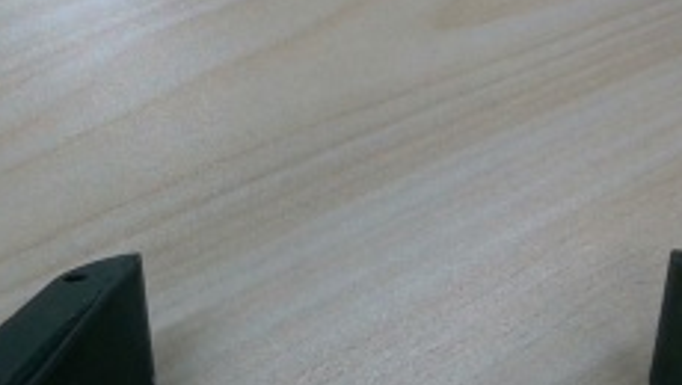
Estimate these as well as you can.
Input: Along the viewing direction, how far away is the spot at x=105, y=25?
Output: 0.146m
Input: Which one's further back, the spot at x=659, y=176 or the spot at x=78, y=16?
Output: The spot at x=78, y=16
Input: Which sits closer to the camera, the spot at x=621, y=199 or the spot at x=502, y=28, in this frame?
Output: The spot at x=621, y=199
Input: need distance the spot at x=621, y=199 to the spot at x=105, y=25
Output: 0.114m
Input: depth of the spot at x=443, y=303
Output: 0.108m
